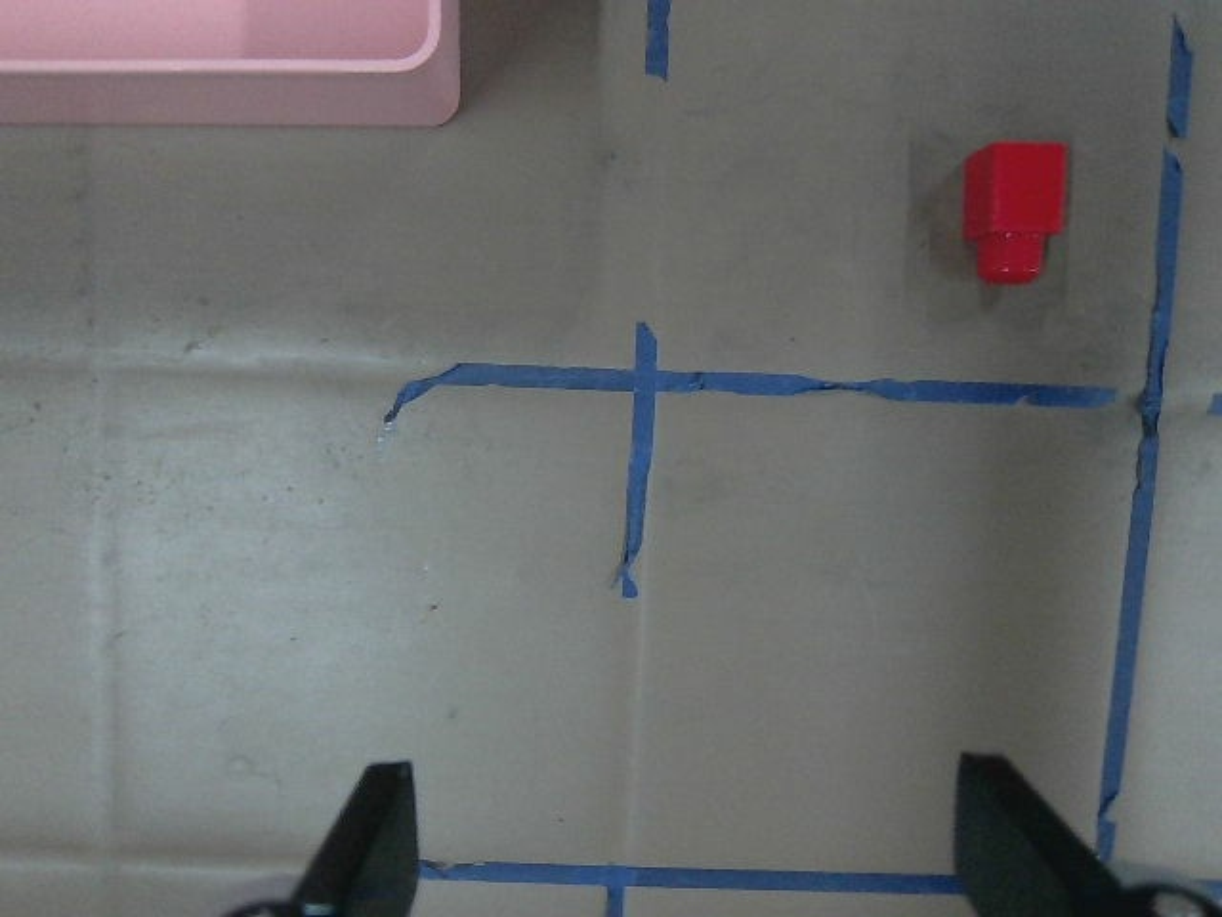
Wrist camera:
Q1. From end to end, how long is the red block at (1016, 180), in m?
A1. Around 0.059 meters long.

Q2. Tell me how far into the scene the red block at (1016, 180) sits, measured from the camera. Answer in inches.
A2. That's 14.6 inches.

